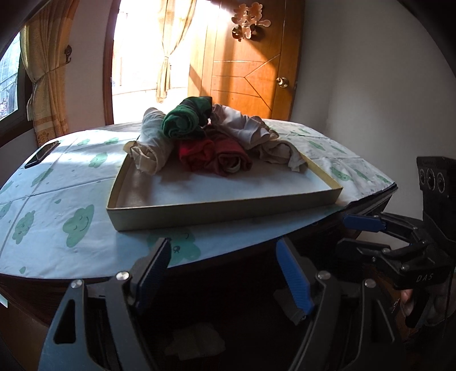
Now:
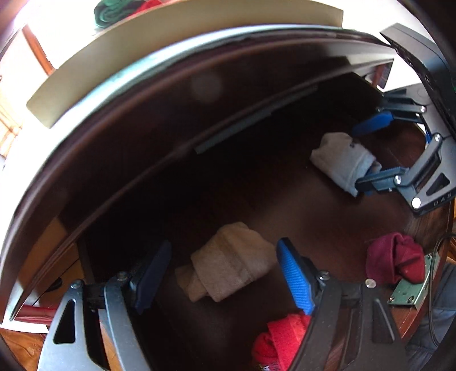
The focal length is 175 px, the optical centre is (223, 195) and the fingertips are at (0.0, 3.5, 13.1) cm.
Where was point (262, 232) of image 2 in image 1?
[221, 332]
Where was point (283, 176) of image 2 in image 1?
[251, 303]
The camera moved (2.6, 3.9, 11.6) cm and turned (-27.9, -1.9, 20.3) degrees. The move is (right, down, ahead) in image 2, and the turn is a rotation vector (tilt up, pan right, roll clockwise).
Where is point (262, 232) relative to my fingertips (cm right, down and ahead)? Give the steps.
In image 1: (221, 332)
Lens distortion: too large to triangulate
Estimated depth ≈ 16.6 cm
Right of the camera ≈ 3.9 cm
Down from the camera ≈ 3.6 cm
From the fingertips = (right, down, depth) − fingertips = (3.9, 3.6, 16.6) − (0.0, 3.5, 13.1) = (3.9, 0.1, 3.5) cm
If I closed now, would that point be between the fingertips? no
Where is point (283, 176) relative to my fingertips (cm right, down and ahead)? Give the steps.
In image 1: (251, 303)
Lens distortion: too large to triangulate
Estimated depth ≈ 19.2 cm
Right of the camera ≈ 6.9 cm
Down from the camera ≈ -2.2 cm
From the fingertips = (right, down, depth) − fingertips = (6.9, -2.2, 19.2) − (0.0, 3.5, 13.1) = (6.9, -5.7, 6.1) cm
If I closed now, would that point be between the fingertips? no
